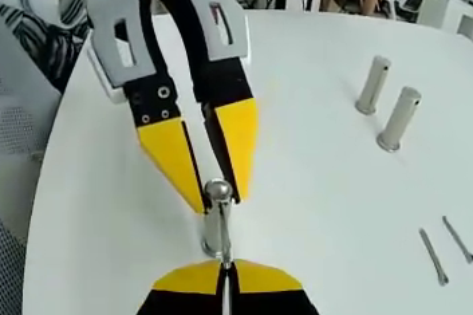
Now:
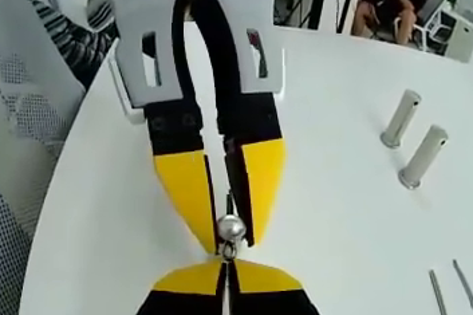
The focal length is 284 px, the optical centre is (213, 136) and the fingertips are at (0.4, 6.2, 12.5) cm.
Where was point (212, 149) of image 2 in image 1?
[189, 116]
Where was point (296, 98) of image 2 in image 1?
[268, 79]
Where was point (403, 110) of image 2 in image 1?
[375, 76]
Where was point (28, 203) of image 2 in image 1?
[18, 215]
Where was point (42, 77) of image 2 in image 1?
[18, 87]
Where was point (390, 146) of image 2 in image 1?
[366, 113]
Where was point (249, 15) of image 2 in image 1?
out of view
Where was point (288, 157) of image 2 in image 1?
[261, 115]
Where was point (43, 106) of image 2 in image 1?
[23, 117]
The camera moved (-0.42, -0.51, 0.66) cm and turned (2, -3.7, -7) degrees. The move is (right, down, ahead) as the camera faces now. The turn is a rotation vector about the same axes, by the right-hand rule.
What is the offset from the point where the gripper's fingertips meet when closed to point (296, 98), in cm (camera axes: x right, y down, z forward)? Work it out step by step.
In image 1: (268, 79)
Lens distortion: small
Corrected for the turn = (268, 79) rotated by (-2, 3.7, 7) degrees = (293, 97)
Parallax in x = 293 − 296 = -3 px, too small to triangulate
Depth ≈ 32.9 cm
Right of the camera ≈ 10.1 cm
Down from the camera ≈ -4.5 cm
From the fingertips = (right, down, depth) − fingertips = (10.1, -4.5, 32.9) − (0.4, 6.2, 12.5) = (9.7, -10.7, 20.4) cm
Would the fingertips close on that exact spot? no
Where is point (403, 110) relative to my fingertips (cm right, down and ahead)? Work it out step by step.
In image 1: (375, 76)
Lens distortion: too large to triangulate
Depth ≈ 24.4 cm
Right of the camera ≈ 19.7 cm
Down from the camera ≈ -2.6 cm
From the fingertips = (right, down, depth) − fingertips = (19.7, -2.6, 24.4) − (0.4, 6.2, 12.5) = (19.3, -8.8, 11.9) cm
Would the fingertips close on that exact spot? no
